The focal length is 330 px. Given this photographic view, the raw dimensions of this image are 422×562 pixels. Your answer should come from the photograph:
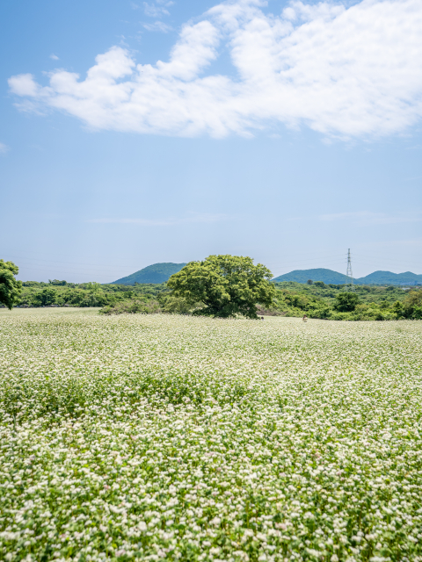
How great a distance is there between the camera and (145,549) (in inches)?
175

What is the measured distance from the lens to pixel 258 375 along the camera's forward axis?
1204 centimetres

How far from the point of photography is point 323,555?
454 centimetres

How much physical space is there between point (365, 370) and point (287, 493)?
962cm

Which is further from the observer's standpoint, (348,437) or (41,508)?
(348,437)

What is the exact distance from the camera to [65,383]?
34.9 feet

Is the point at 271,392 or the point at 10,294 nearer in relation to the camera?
the point at 271,392

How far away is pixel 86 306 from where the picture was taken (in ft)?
227

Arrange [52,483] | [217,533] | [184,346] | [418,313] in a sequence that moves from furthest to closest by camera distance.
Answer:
1. [418,313]
2. [184,346]
3. [52,483]
4. [217,533]

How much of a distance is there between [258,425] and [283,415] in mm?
945

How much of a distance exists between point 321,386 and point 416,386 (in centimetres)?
347

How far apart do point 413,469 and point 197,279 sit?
112 ft

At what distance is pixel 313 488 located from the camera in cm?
579

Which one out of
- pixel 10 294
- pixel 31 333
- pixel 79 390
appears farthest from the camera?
pixel 10 294

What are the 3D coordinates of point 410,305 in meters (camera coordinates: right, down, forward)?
(29.06, 3.53, 47.69)

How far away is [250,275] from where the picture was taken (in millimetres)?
42938

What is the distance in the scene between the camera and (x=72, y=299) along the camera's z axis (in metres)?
77.5

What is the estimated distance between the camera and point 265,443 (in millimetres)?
7215

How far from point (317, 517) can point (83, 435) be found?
17.0ft

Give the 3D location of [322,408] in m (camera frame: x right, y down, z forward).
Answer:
(3.19, 3.66, 9.36)

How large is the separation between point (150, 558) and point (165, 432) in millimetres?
3359

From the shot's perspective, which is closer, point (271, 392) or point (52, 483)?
point (52, 483)

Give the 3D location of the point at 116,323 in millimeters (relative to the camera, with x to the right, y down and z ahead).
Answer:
(-7362, 3322, 25453)
